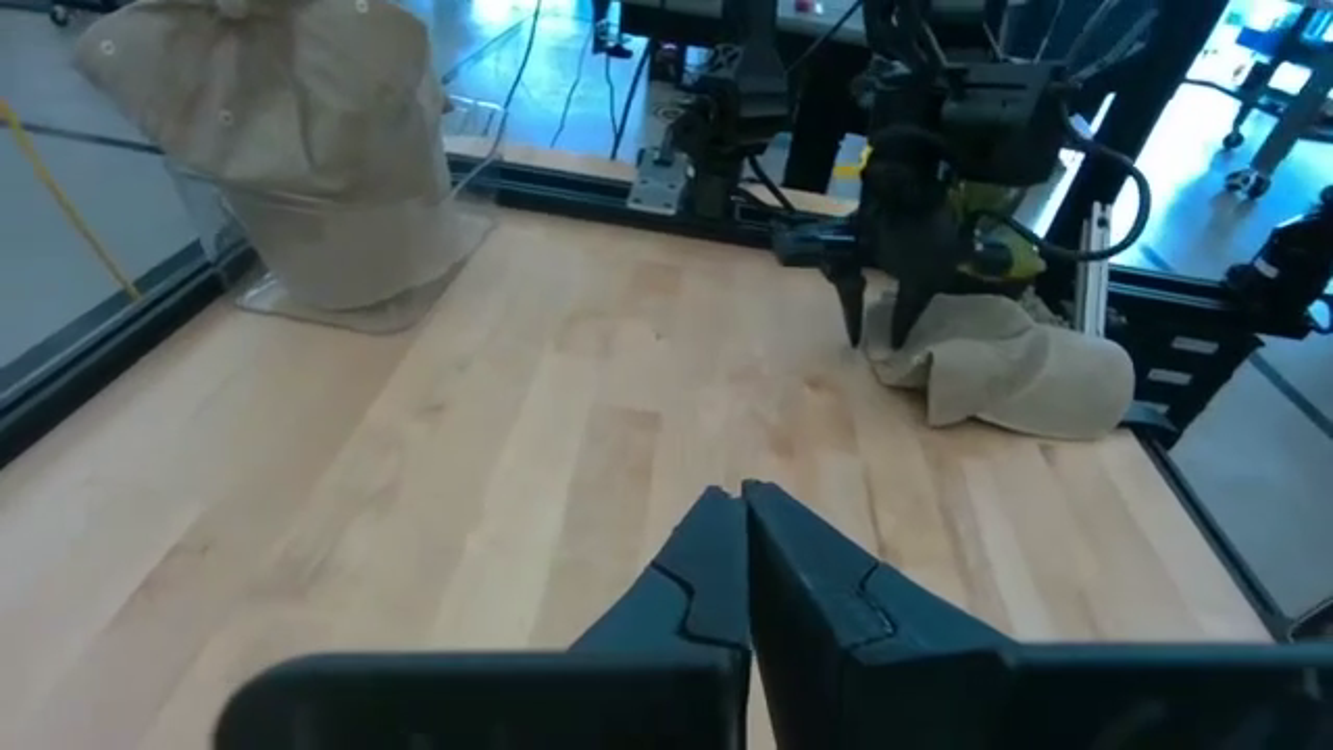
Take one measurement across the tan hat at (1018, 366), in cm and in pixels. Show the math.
True size ≈ 21.0 cm
Opposite edges: (865, 351), (1133, 378)
Size in the image = √((1133 − 865)² + (378 − 351)²) = 269 px
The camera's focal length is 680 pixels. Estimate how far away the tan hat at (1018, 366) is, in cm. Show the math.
Distance = focal length × true size / size in the image = 680 × 21.0 / 269 = 53.1 cm
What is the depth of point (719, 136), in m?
0.647
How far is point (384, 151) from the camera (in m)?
0.445
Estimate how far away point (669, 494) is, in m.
0.416
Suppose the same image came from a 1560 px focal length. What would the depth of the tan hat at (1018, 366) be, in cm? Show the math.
Distance = focal length × true size / size in the image = 1560 × 21.0 / 269 = 121.8 cm
